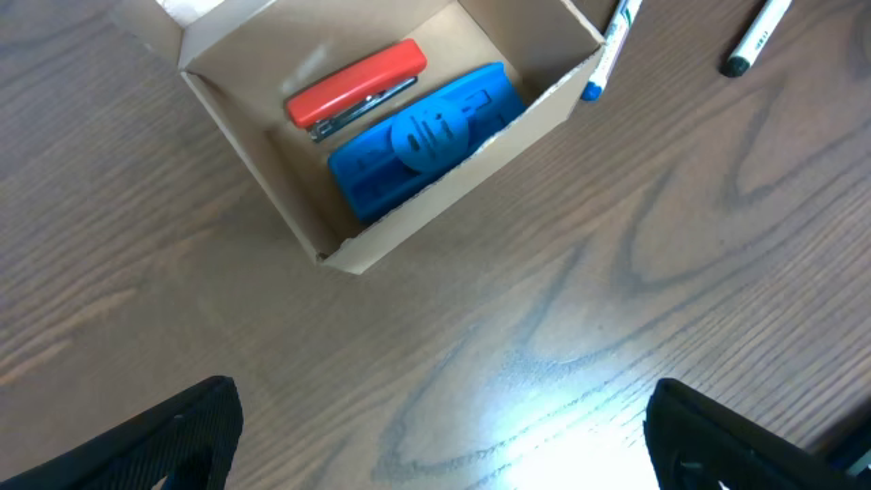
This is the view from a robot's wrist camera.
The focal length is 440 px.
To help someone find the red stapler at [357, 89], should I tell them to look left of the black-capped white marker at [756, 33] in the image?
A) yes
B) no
A

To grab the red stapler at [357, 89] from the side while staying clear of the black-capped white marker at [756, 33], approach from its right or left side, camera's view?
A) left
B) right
A

